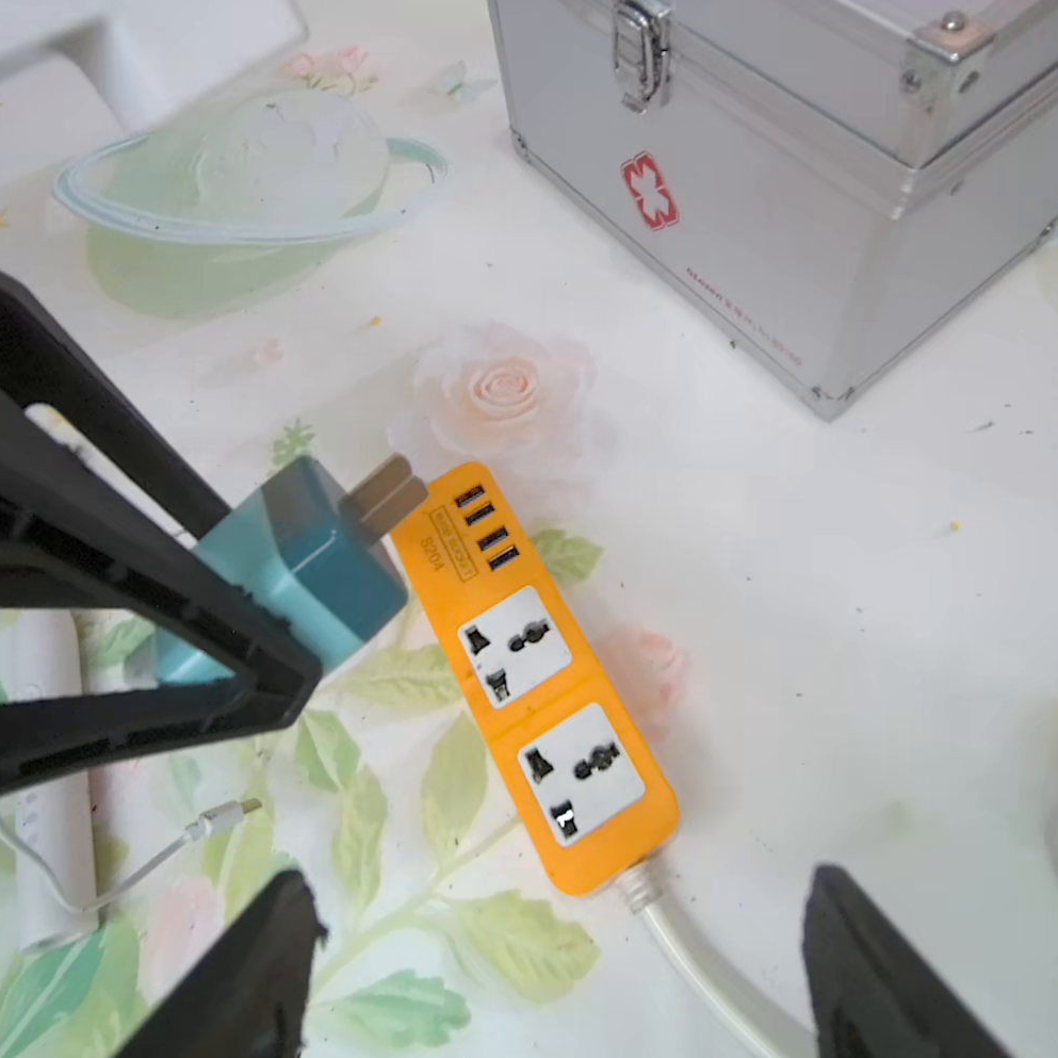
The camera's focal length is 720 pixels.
1. the depth at the orange power strip at column 578, row 768 (cm)?
24
2. Next: overall length of the orange power strip at column 578, row 768. [cm]
15
3. For a 2.4cm opening, is the orange power strip at column 578, row 768 narrow enough? True or false?
False
